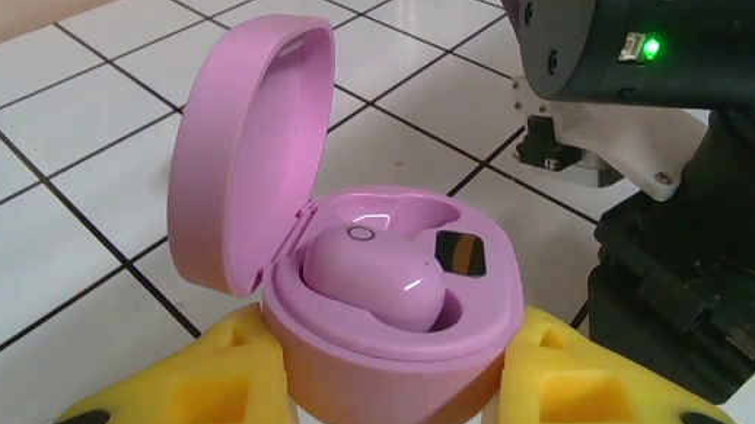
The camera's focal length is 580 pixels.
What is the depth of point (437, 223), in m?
0.118
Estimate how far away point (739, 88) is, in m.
0.135
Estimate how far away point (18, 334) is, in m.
0.280
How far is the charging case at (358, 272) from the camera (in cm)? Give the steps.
Real span ≈ 5.7 cm
Edges: (195, 79), (476, 412)
Apparent span = √((476 − 195)² + (412 − 79)²) = 436 px
Depth = focal length × real span / apparent span = 580 × 5.7 / 436 = 7.6 cm
